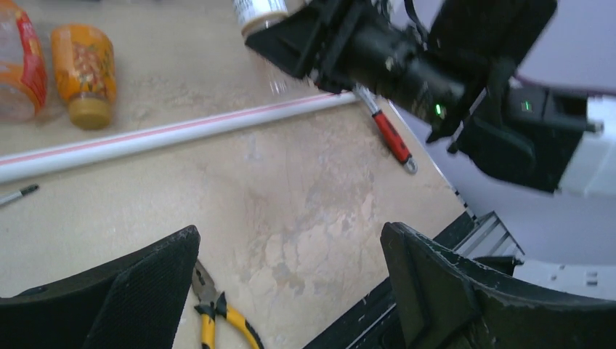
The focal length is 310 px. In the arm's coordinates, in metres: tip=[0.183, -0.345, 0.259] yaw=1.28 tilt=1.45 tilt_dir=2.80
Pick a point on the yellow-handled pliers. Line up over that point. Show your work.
Yellow-handled pliers: at (212, 305)
Spot straight below the gripper: (211, 314)
Gap right in the image: about 0.000 m
Gap up in the image: about 0.008 m
Image right, in the arm's axes = (cos(yaw), sin(yaw)) = (cos(1.28), sin(1.28)) = (0.287, 0.958)
Image up, in the arm's axes = (-sin(yaw), cos(yaw)) = (-0.958, 0.287)
Move = gap right * image right + gap up * image up = 0.000 * (0.287, 0.958) + 0.008 * (-0.958, 0.287) = (-0.008, 0.002) m
Goal = tip + move = (0.183, -0.345) + (-0.008, 0.002) = (0.175, -0.343) m
Length of the move = sqrt((-0.008)^2 + 0.002^2) = 0.008 m
Lined up before the move (within 0.02 m)? 0.008 < 0.02, so yes
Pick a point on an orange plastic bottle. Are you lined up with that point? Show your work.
Orange plastic bottle: at (82, 47)
Spot straight below the gripper: (211, 314)
Gap right in the image: about -0.201 m
Gap up in the image: about 0.253 m
Image right, in the arm's axes = (cos(yaw), sin(yaw)) = (cos(1.28), sin(1.28)) = (0.287, 0.958)
Image up, in the arm's axes = (-sin(yaw), cos(yaw)) = (-0.958, 0.287)
Move = gap right * image right + gap up * image up = -0.201 * (0.287, 0.958) + 0.253 * (-0.958, 0.287) = (-0.300, -0.120) m
Goal = tip + move = (0.183, -0.345) + (-0.300, -0.120) = (-0.117, -0.465) m
Length of the move = sqrt((-0.300)^2 + (-0.120)^2) = 0.323 m
Lined up (within 0.02 m)? 0.323 >= 0.02, so no
